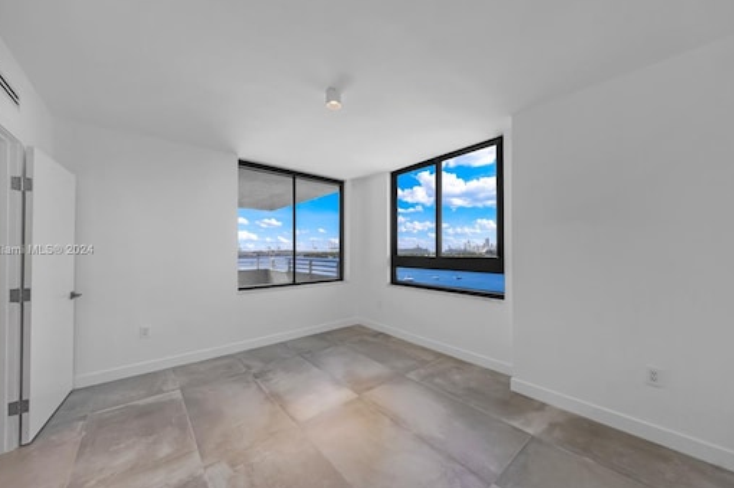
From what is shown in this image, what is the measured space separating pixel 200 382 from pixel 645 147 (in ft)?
13.4

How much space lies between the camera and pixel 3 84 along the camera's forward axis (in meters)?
1.78

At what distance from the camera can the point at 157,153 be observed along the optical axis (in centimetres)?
321

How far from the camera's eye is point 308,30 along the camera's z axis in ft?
5.52

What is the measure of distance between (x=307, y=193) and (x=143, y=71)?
9.48ft

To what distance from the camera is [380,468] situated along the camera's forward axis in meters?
1.74

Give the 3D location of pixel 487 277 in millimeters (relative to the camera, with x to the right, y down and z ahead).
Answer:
(1413, 396, 3473)

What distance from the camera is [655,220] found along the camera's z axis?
1.96 m

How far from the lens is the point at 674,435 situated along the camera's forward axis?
1862 millimetres

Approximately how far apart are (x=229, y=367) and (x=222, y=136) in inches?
96.9

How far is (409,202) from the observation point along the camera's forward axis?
433cm

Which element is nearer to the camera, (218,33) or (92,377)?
(218,33)

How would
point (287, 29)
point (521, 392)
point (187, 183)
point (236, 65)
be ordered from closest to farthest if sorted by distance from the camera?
1. point (287, 29)
2. point (236, 65)
3. point (521, 392)
4. point (187, 183)

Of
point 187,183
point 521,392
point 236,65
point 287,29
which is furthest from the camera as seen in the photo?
point 187,183

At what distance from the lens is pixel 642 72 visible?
201 centimetres

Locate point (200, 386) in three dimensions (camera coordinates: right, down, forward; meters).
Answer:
(-1.55, 1.34, 2.79)

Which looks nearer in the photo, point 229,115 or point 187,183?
point 229,115

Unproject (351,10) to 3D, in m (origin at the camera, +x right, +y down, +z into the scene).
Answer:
(-0.07, -1.18, 1.54)

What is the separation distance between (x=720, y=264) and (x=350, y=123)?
2797mm

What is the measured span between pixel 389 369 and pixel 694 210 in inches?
107

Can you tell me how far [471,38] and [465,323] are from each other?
2772 millimetres

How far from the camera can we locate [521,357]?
263cm

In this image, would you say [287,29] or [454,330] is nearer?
[287,29]
